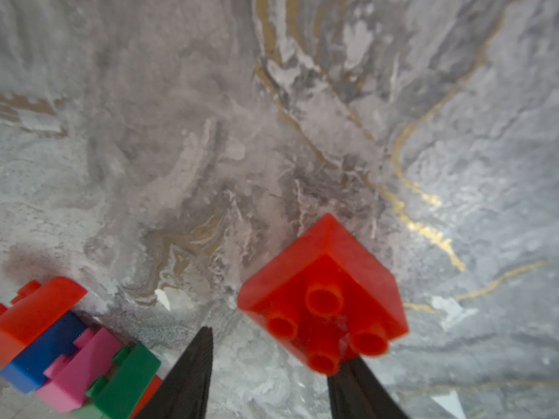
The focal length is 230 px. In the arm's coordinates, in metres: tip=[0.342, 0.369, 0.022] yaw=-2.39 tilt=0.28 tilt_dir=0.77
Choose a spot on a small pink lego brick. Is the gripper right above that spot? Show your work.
Small pink lego brick: pixel (71, 374)
Where the gripper would land: (278, 321)
Offset right in the picture ≈ -0.105 m
Offset up in the picture ≈ -0.044 m
Picture right, in the arm's axes = (cos(yaw), sin(yaw)) = (cos(-2.39), sin(-2.39)) = (-0.731, -0.683)
Picture up, in the arm's axes = (-sin(yaw), cos(yaw)) = (0.683, -0.731)
Move = offset right * picture right + offset up * picture up = -0.105 * (-0.731, -0.683) + (-0.044) * (0.683, -0.731) = (0.047, 0.104) m
Target = tip + move = (0.342, 0.369) + (0.047, 0.104) = (0.389, 0.473) m
Length of the move = sqrt(0.047^2 + 0.104^2) = 0.114 m
Lined up (within 0.02 m)? 0.114 >= 0.02, so no
